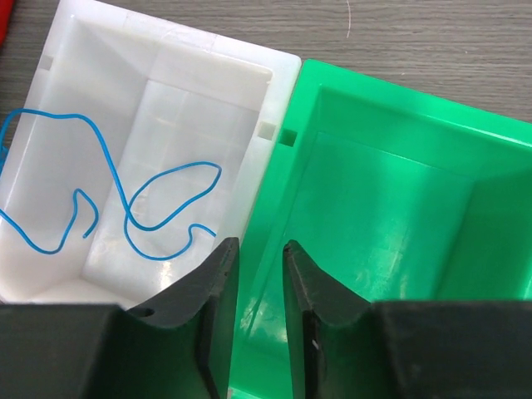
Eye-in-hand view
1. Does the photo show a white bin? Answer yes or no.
yes
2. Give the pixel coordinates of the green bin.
(417, 191)
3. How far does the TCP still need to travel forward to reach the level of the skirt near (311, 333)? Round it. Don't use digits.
skirt not found
